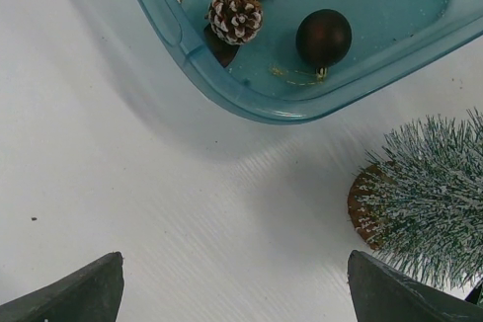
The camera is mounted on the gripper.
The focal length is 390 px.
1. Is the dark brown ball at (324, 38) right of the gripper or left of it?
right
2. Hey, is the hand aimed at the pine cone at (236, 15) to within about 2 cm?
yes
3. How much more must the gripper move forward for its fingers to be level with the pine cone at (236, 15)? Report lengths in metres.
0.235
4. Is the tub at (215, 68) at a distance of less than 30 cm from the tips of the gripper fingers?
yes
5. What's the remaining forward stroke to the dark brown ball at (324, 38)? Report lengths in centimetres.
23.4
